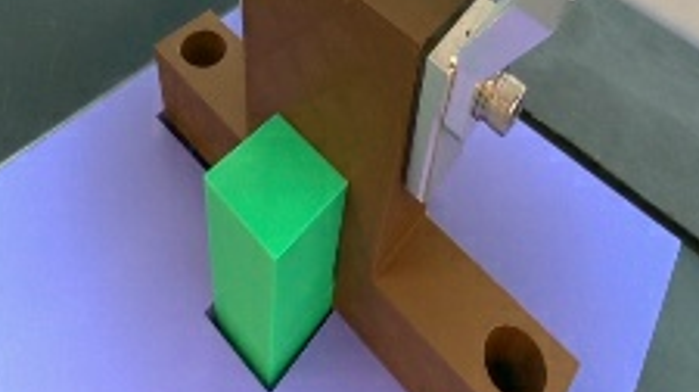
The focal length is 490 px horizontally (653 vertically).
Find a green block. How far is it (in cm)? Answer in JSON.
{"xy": [274, 203], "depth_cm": 13.5}
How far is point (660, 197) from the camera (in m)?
0.294
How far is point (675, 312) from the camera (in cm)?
26.6
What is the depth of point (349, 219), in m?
0.149
